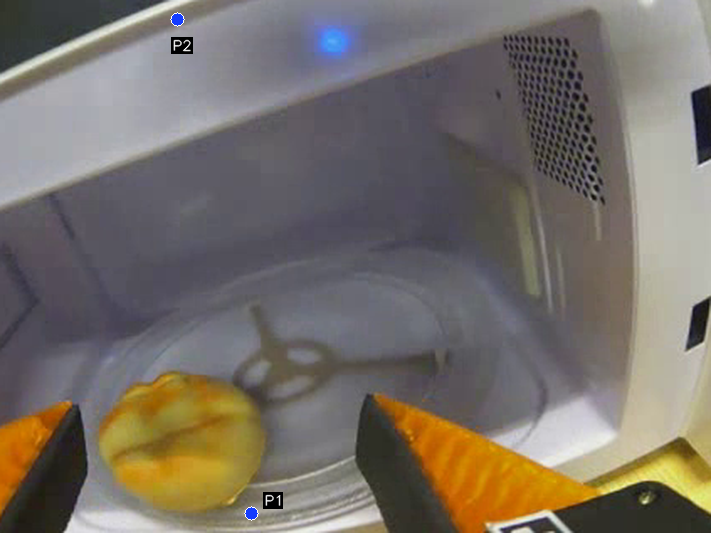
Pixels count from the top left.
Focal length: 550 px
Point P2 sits 9.8 cm from the camera.
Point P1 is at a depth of 21.0 cm.
